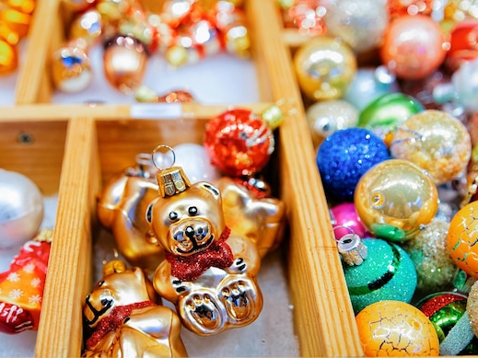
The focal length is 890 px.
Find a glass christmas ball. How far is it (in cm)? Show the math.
Location: (396, 200)
Opposite edges: (354, 200), (437, 199)
Apparent size = sqrt((437 - 354)**2 + (200 - 199)**2) = 83 px
True size ~ 5.0 cm
Distance from the camera = focal length * true size / apparent size = 890 * 5.0 / 83 = 53.6 cm
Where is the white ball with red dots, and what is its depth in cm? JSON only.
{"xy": [5, 208], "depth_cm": 55.3}
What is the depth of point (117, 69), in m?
0.665
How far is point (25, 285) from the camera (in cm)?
52.5
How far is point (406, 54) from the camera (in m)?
0.646
